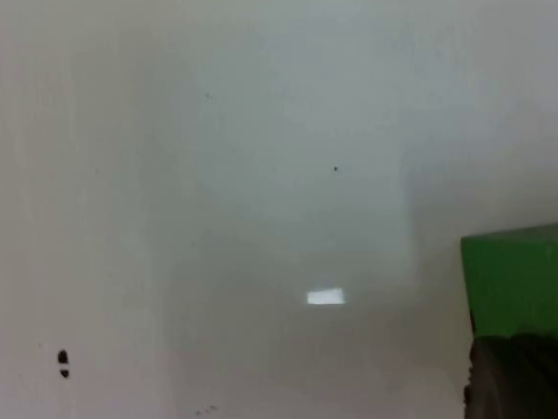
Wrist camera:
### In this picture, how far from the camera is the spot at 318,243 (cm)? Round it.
14

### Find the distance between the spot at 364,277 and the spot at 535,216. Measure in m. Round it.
0.05

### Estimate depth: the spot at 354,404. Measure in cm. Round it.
14

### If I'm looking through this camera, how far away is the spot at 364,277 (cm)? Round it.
14

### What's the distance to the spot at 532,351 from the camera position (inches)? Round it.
4

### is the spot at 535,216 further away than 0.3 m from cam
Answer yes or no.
no

